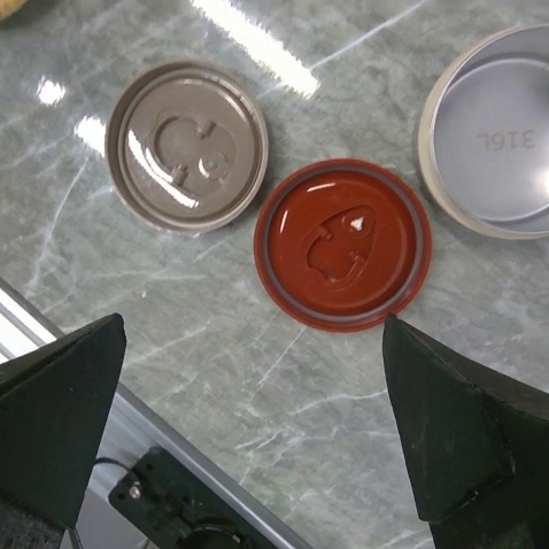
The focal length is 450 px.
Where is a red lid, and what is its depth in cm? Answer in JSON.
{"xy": [341, 241], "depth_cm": 31.3}
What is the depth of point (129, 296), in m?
0.35
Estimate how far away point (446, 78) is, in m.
0.24
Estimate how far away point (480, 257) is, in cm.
30.6
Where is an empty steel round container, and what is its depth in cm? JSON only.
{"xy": [528, 129], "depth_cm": 27.9}
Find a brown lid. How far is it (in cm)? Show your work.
Pixel: (187, 146)
Edges: (186, 61), (186, 231)
Size in pixels = 231 − 61 = 170 px
Actual size ≈ 11.6 cm
Distance from the camera = focal length × actual size / size in pixels = 450 × 11.6 / 170 = 30.7 cm
